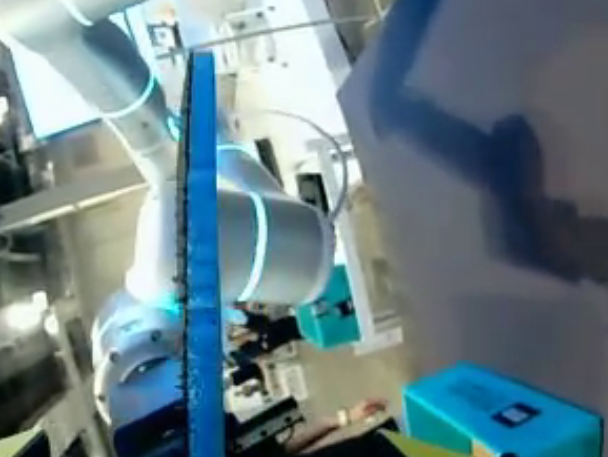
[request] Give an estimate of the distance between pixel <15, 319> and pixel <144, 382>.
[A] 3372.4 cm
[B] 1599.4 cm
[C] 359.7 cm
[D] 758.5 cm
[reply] [D]
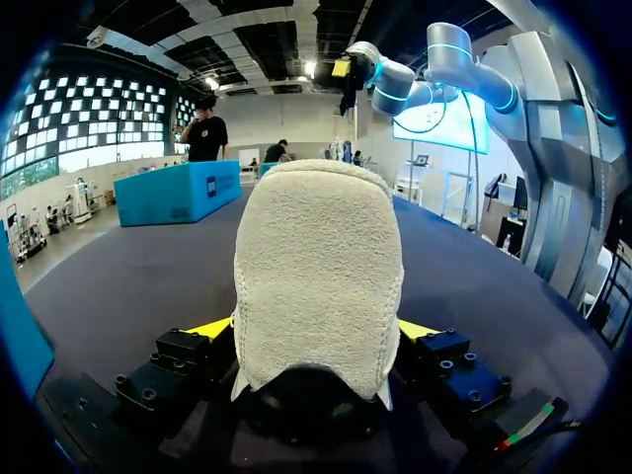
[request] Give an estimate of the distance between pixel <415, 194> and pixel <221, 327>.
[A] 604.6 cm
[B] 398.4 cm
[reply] [B]
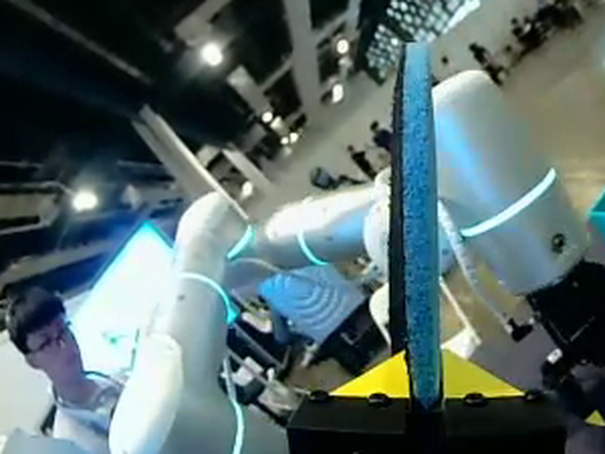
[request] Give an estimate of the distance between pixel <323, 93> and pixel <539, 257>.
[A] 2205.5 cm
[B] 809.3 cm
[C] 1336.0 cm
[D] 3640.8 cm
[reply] [B]
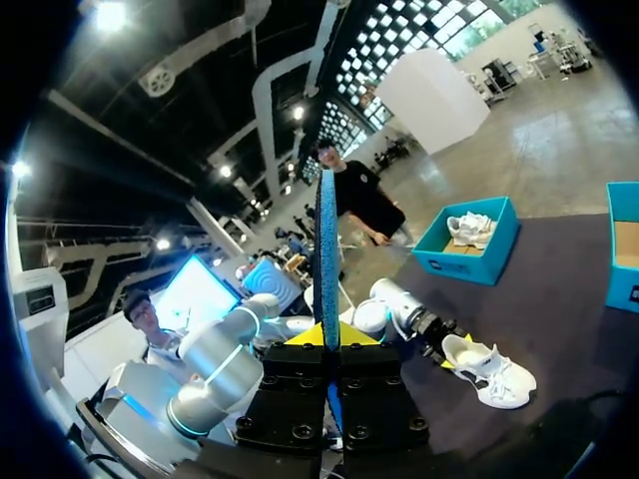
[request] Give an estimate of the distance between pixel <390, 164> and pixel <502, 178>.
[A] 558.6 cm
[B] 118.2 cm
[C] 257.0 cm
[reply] [A]
